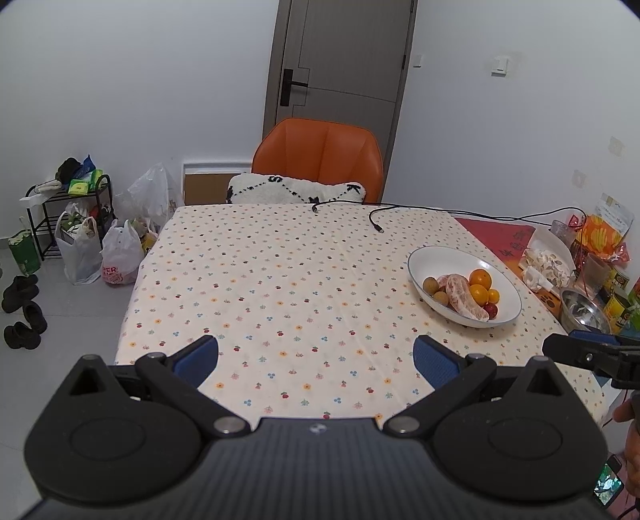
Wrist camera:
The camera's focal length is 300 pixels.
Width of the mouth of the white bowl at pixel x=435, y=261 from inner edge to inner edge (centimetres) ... 19.4
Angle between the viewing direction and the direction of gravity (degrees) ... 58
